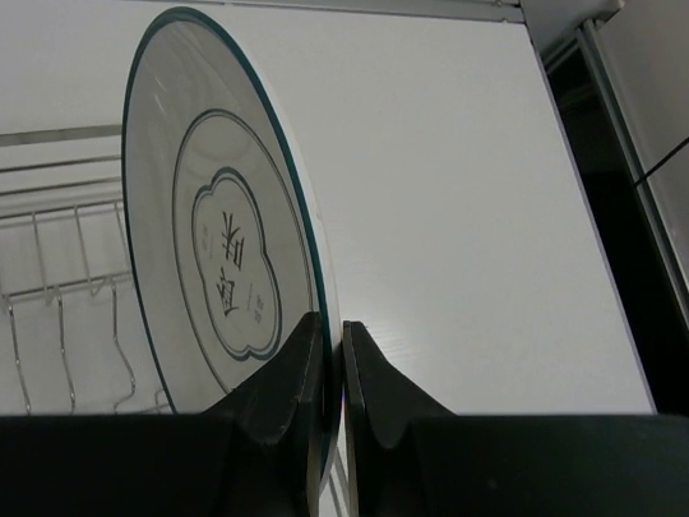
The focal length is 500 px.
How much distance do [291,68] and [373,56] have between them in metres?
0.103

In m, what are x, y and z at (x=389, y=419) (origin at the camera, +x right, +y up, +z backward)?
(0.007, -0.024, -0.076)

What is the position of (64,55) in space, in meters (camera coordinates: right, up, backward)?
(-0.257, 0.186, -0.453)

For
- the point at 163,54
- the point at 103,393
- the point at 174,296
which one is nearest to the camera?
the point at 163,54

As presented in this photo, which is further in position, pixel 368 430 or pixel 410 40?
pixel 410 40

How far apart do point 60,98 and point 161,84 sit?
0.973 ft

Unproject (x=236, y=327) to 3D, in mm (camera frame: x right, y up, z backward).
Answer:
(-48, -31, -222)

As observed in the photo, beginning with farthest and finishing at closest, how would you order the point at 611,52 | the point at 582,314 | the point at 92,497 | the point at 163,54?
the point at 611,52 → the point at 582,314 → the point at 163,54 → the point at 92,497

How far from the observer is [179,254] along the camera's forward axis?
249 mm

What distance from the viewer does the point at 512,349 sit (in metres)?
0.519

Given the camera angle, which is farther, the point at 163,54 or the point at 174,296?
the point at 174,296

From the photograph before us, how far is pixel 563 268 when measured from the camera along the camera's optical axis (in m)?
0.573

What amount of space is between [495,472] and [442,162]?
55.0 cm

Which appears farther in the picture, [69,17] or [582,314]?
[582,314]

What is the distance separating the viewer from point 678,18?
69.1 cm

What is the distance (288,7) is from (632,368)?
55.9 cm

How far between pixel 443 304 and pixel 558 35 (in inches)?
22.93

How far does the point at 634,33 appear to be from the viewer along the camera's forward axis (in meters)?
0.753

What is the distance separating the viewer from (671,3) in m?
0.698

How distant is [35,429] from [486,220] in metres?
0.555

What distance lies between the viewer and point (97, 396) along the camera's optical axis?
383mm

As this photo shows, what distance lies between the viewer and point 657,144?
2.405ft

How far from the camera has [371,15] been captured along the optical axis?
0.591 metres
